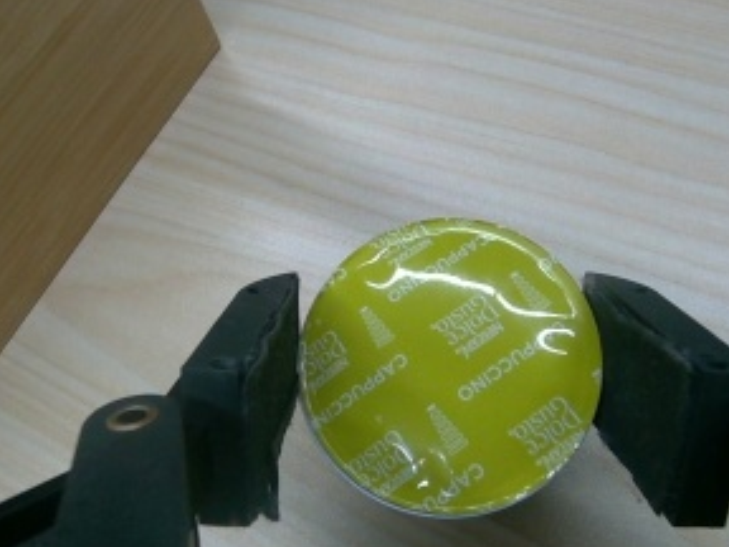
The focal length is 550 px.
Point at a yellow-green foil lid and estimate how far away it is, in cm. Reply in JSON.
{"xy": [449, 360], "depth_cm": 8.2}
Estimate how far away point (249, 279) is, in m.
0.15
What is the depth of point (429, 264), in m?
0.09
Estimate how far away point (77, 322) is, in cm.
15.2
